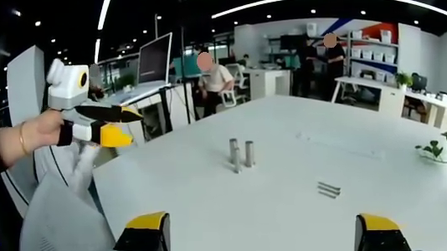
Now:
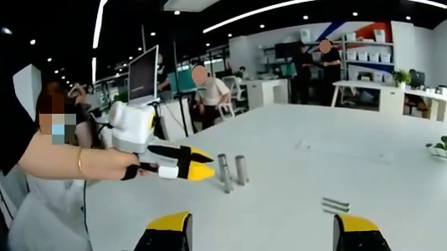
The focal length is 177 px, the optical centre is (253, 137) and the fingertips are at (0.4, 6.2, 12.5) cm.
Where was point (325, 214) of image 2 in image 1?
[320, 195]
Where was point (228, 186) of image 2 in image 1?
[237, 167]
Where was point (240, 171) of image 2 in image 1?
[249, 154]
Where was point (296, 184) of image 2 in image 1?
[296, 170]
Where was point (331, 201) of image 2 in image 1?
[325, 185]
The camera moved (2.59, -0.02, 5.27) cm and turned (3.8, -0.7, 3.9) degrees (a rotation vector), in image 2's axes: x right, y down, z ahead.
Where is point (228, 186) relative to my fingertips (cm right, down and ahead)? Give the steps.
Same point in image 1: (237, 167)
Lens distortion: too large to triangulate
Estimated depth: about 36.1 cm
Right of the camera: about -5.3 cm
Down from the camera: about 10.3 cm
Offset = (right, down, depth) - fingertips = (-5.3, 10.3, 36.1) - (0.4, 6.2, 12.5) = (-5.7, 4.1, 23.6) cm
Would the fingertips close on that exact spot? no
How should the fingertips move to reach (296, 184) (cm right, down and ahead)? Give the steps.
Same point in image 1: (296, 170)
Lens distortion: small
Without the rotation = (296, 170) rotated by (-3.8, 0.7, -3.9) degrees = (302, 179)
Disparity in x = 302 - 296 = 6 px, too small to triangulate
Estimated depth: about 36.0 cm
Right of the camera: about 9.2 cm
Down from the camera: about 10.1 cm
Offset = (right, down, depth) - fingertips = (9.2, 10.1, 36.0) - (0.4, 6.2, 12.5) = (8.8, 3.9, 23.5) cm
Would the fingertips close on that exact spot? no
